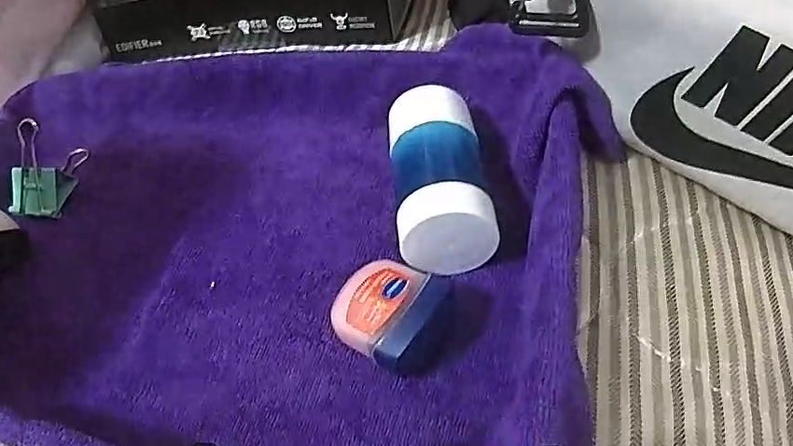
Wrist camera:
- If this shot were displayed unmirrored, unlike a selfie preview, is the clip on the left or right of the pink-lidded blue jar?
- left
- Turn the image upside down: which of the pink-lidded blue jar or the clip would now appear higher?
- the pink-lidded blue jar
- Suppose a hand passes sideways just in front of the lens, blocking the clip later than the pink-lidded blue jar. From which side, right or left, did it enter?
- right
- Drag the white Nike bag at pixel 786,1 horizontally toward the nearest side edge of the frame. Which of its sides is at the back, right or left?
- left
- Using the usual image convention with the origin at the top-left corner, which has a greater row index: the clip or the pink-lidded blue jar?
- the pink-lidded blue jar
